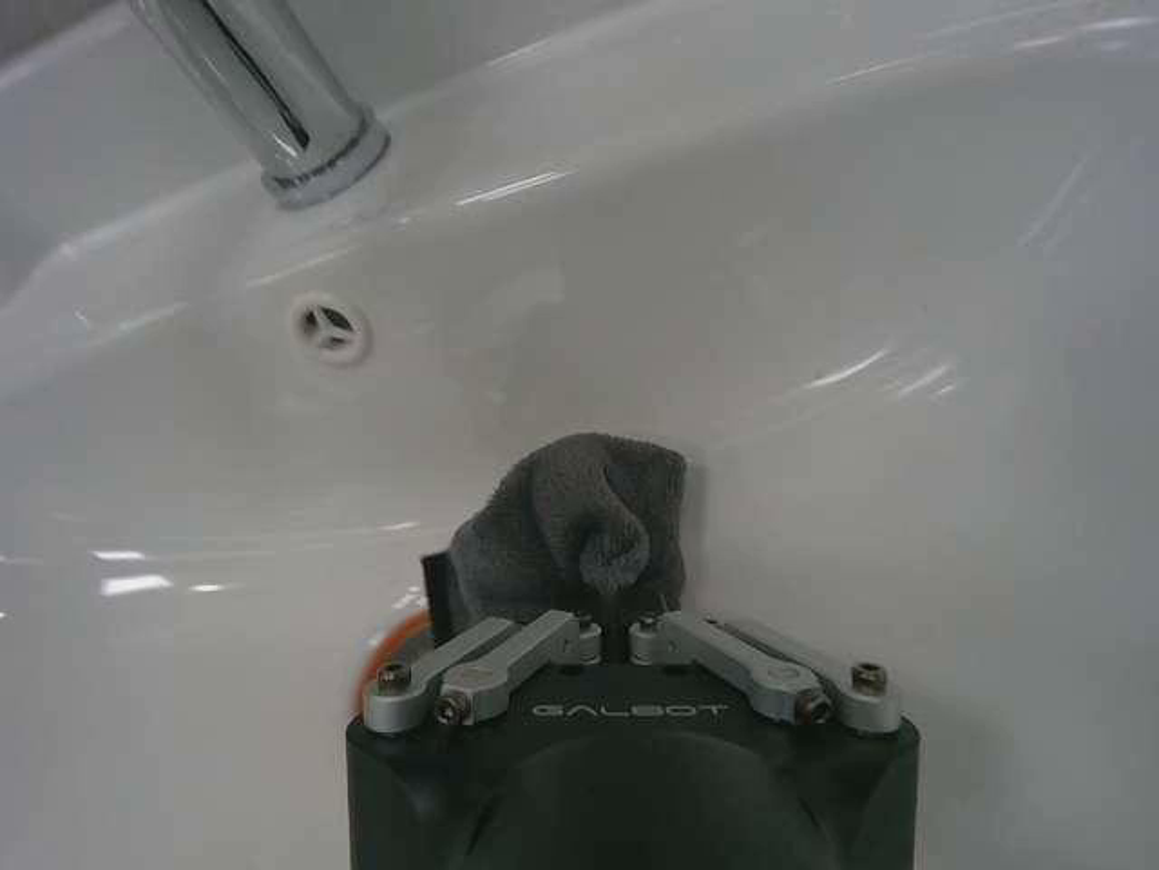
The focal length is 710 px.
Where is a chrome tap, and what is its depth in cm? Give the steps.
Pixel: (247, 53)
Opposite edges: (217, 109), (310, 40)
Size in pixels = sqrt((310 - 217)^2 + (109 - 40)^2) = 116 px
Actual size ≈ 4.0 cm
Distance = focal length * actual size / size in pixels = 710 * 4.0 / 116 = 24.5 cm
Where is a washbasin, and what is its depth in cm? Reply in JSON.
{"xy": [826, 249], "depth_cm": 20.5}
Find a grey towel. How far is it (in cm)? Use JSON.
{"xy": [576, 533], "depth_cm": 18.4}
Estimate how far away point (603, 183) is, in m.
0.206
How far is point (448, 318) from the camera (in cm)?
23.9
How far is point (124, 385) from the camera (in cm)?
27.1
